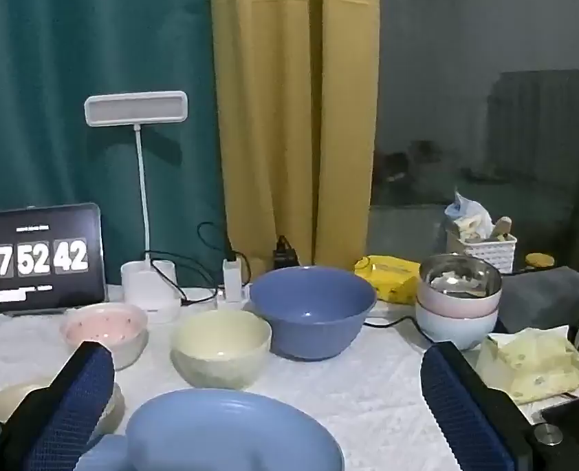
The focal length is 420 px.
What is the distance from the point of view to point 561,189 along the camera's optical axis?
3.640 ft

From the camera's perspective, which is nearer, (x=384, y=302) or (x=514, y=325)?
(x=514, y=325)

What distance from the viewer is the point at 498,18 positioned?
2.864 feet

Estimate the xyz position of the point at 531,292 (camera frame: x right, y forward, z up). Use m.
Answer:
(0.364, 0.558, -0.087)

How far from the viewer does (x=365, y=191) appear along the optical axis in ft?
2.23

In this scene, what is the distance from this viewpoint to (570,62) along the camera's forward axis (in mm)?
972

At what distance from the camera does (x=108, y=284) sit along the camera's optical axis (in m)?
0.73

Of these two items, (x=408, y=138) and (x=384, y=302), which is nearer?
(x=384, y=302)

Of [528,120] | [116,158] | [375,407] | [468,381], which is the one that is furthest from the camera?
[528,120]

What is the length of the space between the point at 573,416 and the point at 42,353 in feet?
2.23

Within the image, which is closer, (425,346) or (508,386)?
(508,386)

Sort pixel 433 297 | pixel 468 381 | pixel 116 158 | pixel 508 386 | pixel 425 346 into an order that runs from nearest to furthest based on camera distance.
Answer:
pixel 468 381
pixel 508 386
pixel 433 297
pixel 425 346
pixel 116 158

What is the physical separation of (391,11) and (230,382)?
79.0 centimetres

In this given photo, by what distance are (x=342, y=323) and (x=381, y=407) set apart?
109mm

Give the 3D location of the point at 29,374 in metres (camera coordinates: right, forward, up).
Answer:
(-0.339, 0.462, -0.186)

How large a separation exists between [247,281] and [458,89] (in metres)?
0.65

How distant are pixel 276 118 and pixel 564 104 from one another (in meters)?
0.93

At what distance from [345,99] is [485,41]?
1.829 ft

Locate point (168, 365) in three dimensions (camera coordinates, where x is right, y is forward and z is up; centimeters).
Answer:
(-15.7, 52.3, -17.1)

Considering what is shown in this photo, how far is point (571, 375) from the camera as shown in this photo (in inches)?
15.70

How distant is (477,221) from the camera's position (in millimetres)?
623

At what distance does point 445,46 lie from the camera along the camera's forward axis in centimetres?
86.0

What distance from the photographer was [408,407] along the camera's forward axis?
43.6cm
